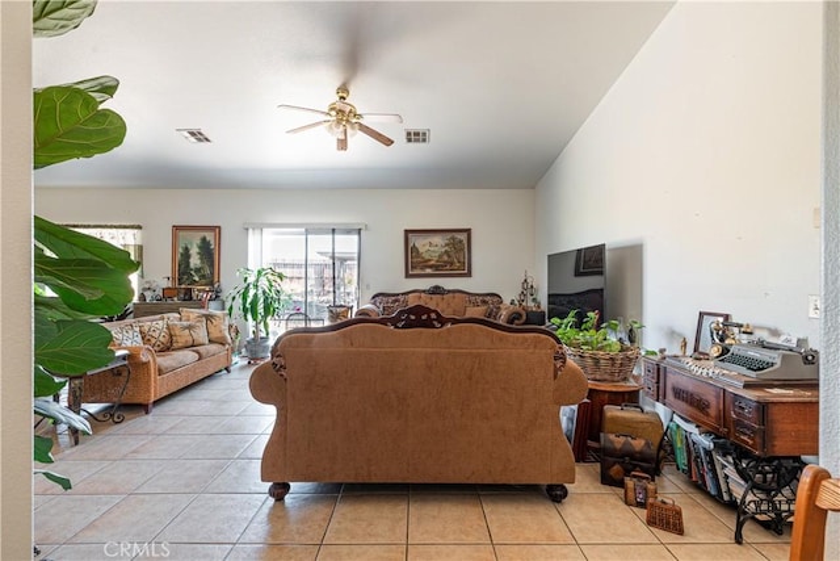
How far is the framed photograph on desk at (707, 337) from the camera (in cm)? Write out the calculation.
Endpoints: (713, 311), (706, 356)
Actual span ≈ 28.2 cm
Span in the image = √((713 − 706)² + (356 − 311)²) = 46 px
Focal length ≈ 360 px
Distance = focal length × actual span / span in the image = 360 × 28.2 / 46 = 220.7 cm
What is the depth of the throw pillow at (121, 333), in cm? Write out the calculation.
Endpoints: (105, 327), (139, 327)
Actual span ≈ 34.4 cm
Span in the image = 139 − 105 = 34 px
Distance = focal length × actual span / span in the image = 360 × 34.4 / 34 = 364.2 cm
